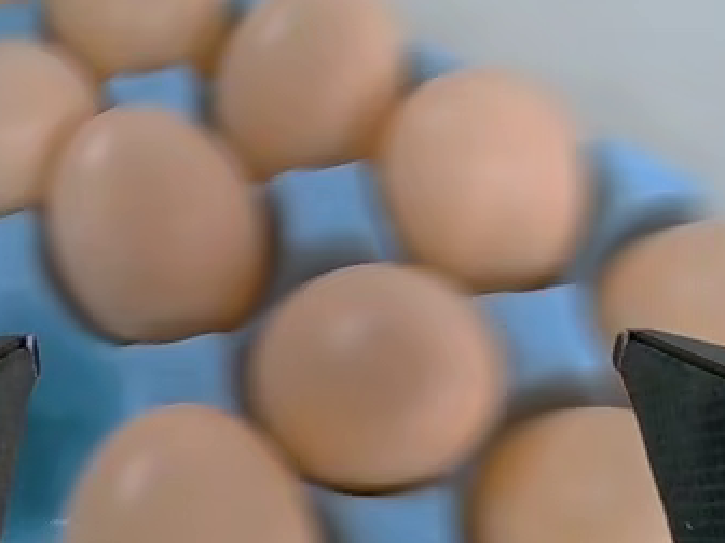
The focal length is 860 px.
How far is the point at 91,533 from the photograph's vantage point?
0.119m

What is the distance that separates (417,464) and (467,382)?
0.016 meters

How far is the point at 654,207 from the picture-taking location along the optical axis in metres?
0.174

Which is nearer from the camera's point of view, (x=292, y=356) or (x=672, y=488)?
(x=672, y=488)

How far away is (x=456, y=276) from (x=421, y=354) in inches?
1.11

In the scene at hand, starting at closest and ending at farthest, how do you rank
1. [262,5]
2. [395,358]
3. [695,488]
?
1. [695,488]
2. [395,358]
3. [262,5]

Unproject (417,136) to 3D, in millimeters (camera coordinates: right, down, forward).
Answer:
(10, -26, 165)

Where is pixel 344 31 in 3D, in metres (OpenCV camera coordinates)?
(-0.004, -0.051, 0.181)

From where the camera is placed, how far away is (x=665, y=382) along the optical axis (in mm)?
95

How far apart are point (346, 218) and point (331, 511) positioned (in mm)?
60

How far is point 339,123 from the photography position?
6.96 inches

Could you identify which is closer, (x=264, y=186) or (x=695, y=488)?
(x=695, y=488)

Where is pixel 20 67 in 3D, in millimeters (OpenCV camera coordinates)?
(-74, -44, 179)

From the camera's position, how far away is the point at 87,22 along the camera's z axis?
0.193 meters

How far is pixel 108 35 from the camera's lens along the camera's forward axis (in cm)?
19.3

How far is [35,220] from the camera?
0.171 m

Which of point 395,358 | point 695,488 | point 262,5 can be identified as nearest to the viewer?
point 695,488

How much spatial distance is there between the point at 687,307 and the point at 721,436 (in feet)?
0.242

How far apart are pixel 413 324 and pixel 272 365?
0.025m

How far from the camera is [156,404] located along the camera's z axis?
146 mm

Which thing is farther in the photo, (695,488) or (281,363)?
(281,363)

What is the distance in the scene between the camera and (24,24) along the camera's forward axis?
200 mm
